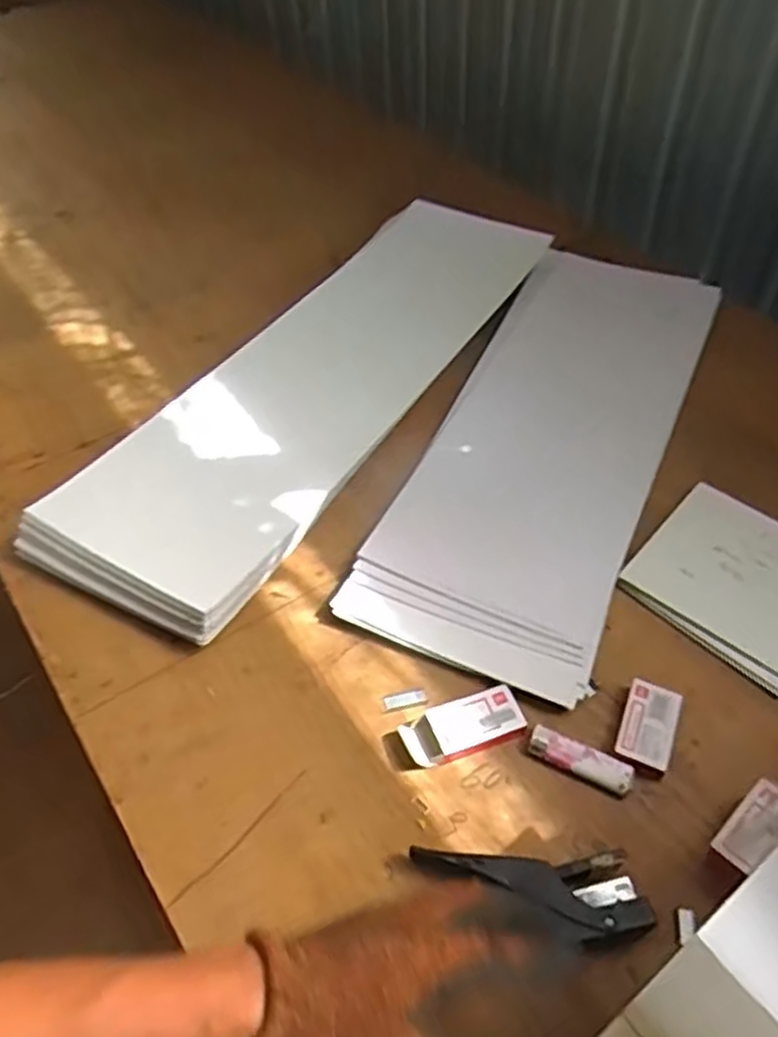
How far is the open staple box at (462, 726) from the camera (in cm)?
56.3
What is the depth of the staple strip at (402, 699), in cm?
58.8
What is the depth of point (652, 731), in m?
0.56
